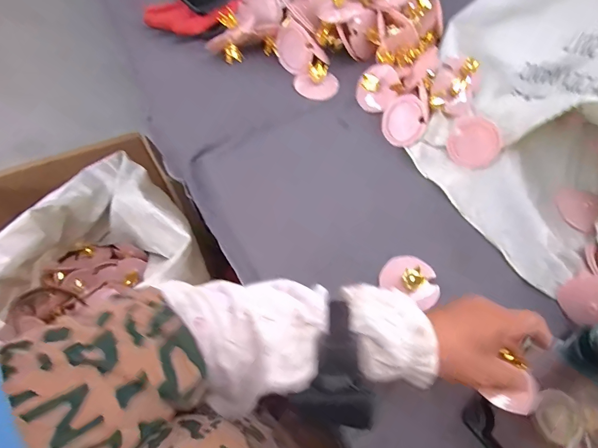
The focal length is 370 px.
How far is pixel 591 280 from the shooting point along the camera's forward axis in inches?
16.68

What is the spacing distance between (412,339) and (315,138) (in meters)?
0.373

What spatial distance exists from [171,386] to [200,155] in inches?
14.81

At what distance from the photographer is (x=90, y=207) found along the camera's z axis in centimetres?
81.2

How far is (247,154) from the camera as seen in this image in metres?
0.555

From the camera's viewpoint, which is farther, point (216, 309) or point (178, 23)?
point (178, 23)

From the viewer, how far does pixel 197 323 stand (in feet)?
0.948

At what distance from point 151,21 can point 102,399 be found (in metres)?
0.643

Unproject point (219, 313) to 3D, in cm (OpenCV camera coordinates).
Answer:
(-5.9, 6.9, 29.0)

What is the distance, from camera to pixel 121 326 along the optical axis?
0.831 ft

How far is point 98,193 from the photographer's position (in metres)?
0.817

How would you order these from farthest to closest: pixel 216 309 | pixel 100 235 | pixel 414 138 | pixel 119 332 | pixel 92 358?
pixel 100 235 → pixel 414 138 → pixel 216 309 → pixel 119 332 → pixel 92 358

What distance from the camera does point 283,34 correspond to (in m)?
0.617

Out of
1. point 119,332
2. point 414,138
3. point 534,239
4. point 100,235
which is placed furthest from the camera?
point 100,235

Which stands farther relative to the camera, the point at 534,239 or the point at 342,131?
the point at 342,131

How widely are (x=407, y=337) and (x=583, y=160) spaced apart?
53.4 cm

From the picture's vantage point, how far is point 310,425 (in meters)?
0.500

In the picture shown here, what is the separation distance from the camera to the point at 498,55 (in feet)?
2.135

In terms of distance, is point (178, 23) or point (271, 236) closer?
point (271, 236)

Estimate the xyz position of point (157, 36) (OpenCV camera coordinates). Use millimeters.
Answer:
(-244, -327, 673)

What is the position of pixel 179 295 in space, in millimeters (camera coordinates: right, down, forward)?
(-92, 56, 297)

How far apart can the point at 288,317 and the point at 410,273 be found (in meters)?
0.216
